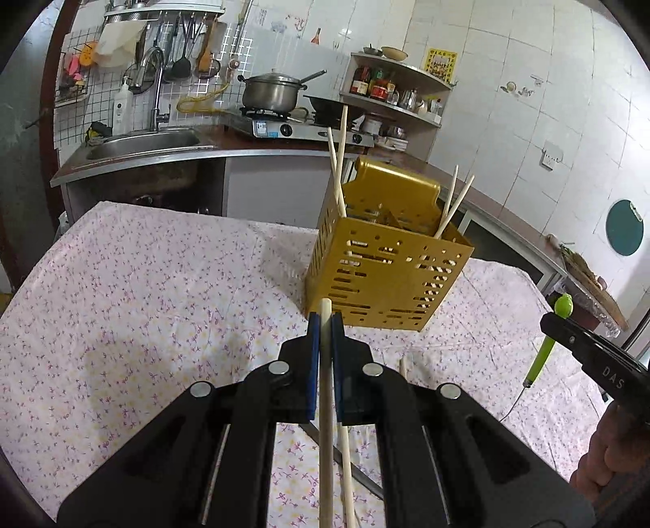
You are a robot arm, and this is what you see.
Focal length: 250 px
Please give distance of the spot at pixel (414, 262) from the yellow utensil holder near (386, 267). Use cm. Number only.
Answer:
2.9
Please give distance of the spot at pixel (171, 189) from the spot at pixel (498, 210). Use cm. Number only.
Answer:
157.2
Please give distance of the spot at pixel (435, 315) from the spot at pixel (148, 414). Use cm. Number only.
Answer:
36.0
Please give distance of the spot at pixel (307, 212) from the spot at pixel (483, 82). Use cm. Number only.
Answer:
154.4
